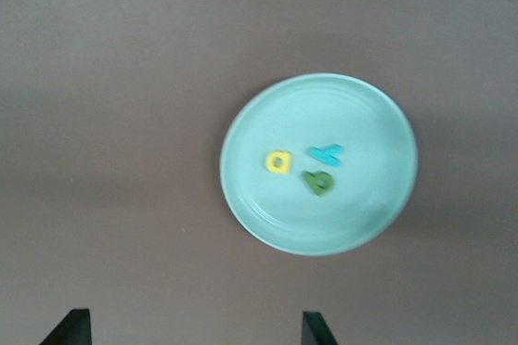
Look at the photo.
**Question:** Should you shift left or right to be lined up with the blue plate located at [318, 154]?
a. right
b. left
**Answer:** a

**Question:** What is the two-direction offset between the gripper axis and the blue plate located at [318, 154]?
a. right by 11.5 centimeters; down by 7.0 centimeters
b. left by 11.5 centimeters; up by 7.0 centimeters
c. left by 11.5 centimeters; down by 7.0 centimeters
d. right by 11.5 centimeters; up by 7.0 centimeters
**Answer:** d

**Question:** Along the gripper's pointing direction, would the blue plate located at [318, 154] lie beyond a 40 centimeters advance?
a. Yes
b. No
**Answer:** b

